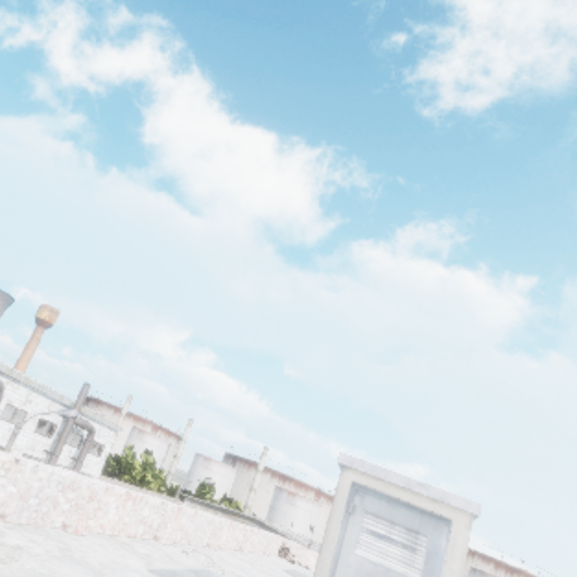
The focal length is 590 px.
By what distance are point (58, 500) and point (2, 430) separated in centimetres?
3287

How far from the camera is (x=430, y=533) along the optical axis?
699cm

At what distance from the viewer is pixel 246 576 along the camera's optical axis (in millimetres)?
15142

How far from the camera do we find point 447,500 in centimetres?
702

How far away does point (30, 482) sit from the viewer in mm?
8330

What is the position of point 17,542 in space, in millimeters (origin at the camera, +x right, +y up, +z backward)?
(-3352, -3063, -7220)

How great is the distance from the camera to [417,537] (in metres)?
6.99

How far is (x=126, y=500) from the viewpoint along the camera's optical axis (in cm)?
1168

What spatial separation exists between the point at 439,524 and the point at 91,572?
419 cm

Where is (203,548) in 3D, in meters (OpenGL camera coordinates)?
(-2.51, -6.93, -17.03)

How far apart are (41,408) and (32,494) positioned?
36.1 meters

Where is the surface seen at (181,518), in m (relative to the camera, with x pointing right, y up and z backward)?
(-2.78, -5.53, -15.13)

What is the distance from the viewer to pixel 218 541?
1814cm

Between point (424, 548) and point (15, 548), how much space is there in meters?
4.55

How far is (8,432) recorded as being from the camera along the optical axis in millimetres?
38286

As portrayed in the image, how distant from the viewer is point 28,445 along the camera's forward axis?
134ft
